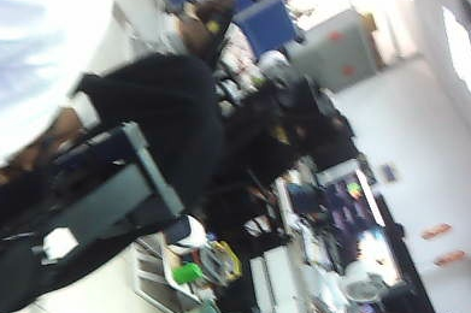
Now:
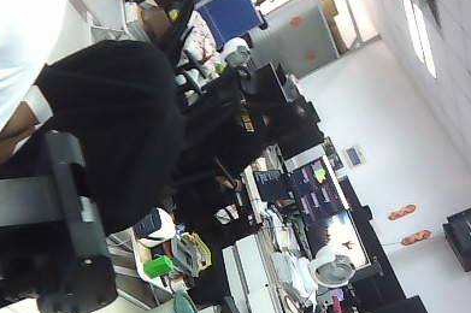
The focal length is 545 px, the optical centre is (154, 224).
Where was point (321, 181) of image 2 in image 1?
[353, 195]
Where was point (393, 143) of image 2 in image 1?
[429, 162]
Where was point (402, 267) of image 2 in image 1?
[435, 287]
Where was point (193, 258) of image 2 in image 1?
[221, 267]
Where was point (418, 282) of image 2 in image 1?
[451, 302]
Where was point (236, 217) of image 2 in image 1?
[266, 228]
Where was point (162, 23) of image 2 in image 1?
[199, 34]
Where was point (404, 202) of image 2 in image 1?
[439, 222]
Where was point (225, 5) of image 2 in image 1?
[263, 18]
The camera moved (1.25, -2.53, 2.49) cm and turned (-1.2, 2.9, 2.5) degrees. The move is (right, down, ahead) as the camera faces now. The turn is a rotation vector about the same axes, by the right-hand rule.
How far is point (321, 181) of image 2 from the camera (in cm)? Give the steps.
Same point in image 1: (353, 195)
Lens distortion: small
Corrected for the turn = (353, 195) rotated by (1.2, -2.9, -2.5) degrees = (321, 176)
Parallax in y = 176 - 181 = -5 px, too small to triangulate
Depth by eye ~ 348.3 cm
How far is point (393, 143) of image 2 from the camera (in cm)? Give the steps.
Same point in image 1: (429, 162)
Lens distortion: small
Corrected for the turn = (429, 162) rotated by (1.2, -2.9, -2.5) degrees = (393, 141)
Parallax in y = 141 - 143 = -2 px, too small to triangulate
Depth by eye ~ 568.9 cm
